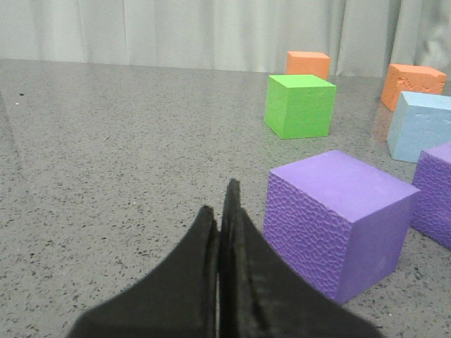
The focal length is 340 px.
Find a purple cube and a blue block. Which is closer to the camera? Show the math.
Purple cube: at (339, 215), depth ≈ 16.8 cm
Blue block: at (420, 127), depth ≈ 34.8 cm
Comparison: 16.8 < 34.8
Closer: purple cube
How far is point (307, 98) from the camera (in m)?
0.389
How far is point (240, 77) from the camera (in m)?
0.683
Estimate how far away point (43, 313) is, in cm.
18.0
